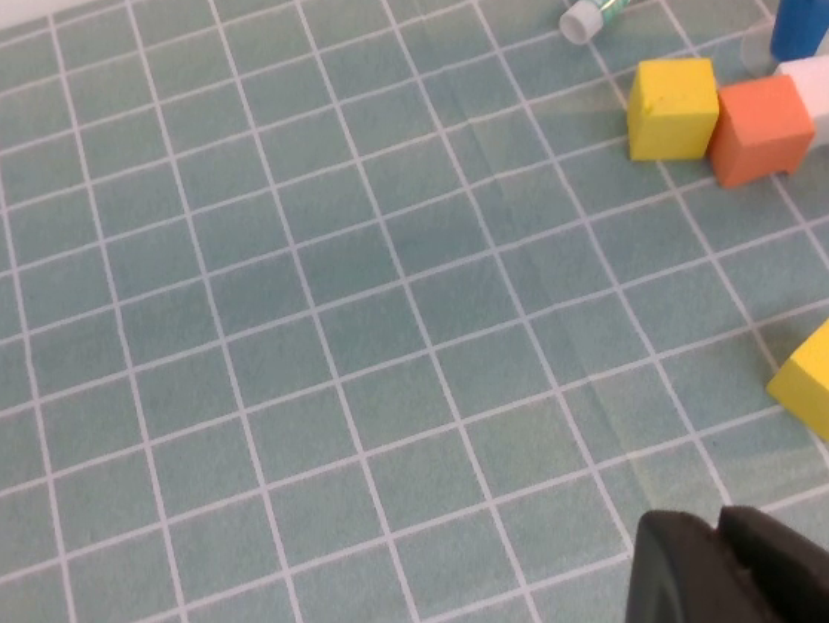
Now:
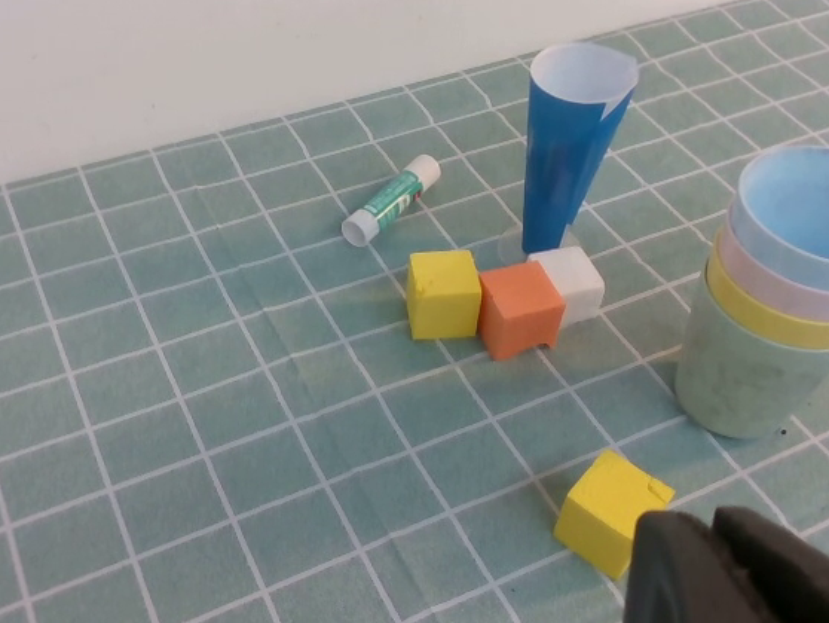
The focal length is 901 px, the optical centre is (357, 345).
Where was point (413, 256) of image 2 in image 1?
[643, 65]
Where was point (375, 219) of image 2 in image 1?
[599, 11]
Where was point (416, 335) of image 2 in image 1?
[635, 155]
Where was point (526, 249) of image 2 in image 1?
[775, 52]
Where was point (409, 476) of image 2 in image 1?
[614, 316]
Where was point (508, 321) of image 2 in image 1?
[746, 148]
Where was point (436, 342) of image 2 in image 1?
[656, 164]
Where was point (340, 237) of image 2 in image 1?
[557, 31]
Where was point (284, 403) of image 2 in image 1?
[486, 229]
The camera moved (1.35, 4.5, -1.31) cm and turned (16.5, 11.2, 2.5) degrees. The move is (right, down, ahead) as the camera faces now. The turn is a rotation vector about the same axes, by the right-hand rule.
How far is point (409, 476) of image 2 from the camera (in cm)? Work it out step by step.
Same point in image 1: (614, 316)
Lens distortion: small
With the camera's turn undone = (614, 316) rotated by (-16.5, -11.2, -2.5) degrees = (439, 570)
Shift in y = 570 - 476 = 94 px
Pixels from centre = 570 - 345 = 225 px
Depth = (focal length * move down - pixels from centre * move ahead) / shift = (901 * 4.5 - 225 * (-1.31)) / 94 = (4054.5 - (-294.75)) / 94 = 4349.25 / 94 = 46.3 cm
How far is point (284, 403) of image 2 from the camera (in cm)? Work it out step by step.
Same point in image 1: (486, 229)
Lens distortion: small
With the camera's turn undone = (486, 229) rotated by (-16.5, -11.2, -2.5) degrees = (309, 489)
Shift in y = 489 - 403 = 86 px
Pixels from centre = 489 - 345 = 144 px
Depth = (focal length * move down - pixels from centre * move ahead) / shift = (901 * 4.5 - 144 * (-1.31)) / 86 = (4054.5 - (-188.64)) / 86 = 4243.14 / 86 = 49.3 cm
